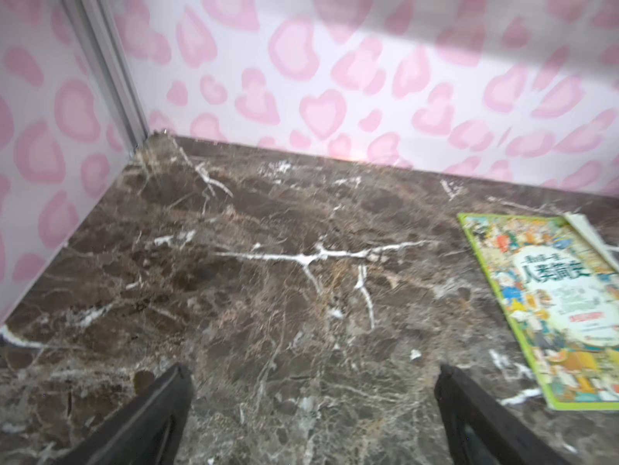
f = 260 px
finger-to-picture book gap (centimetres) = 36
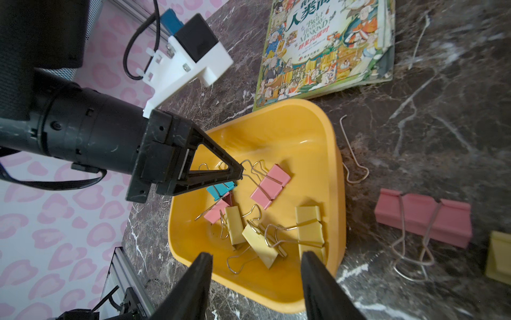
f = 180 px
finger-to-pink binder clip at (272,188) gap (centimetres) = 13
